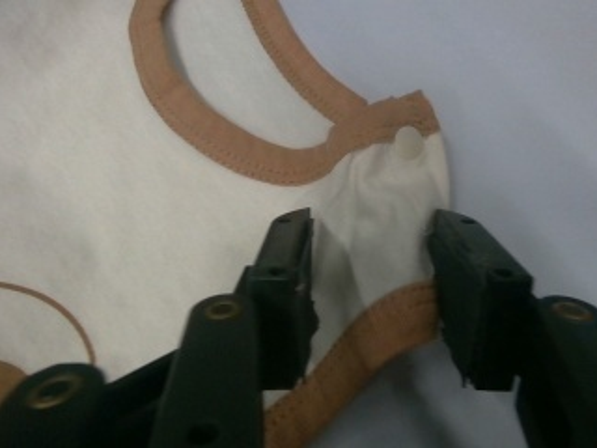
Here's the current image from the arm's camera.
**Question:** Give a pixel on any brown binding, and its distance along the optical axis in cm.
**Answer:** (217, 131), 12.6 centimeters

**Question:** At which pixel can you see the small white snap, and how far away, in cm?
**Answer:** (409, 142), 9.5 centimeters

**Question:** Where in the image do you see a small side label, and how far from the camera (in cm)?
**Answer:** No small side label visible

